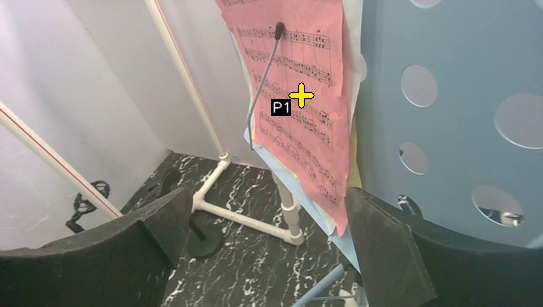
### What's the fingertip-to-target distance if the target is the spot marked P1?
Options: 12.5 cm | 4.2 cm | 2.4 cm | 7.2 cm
12.5 cm

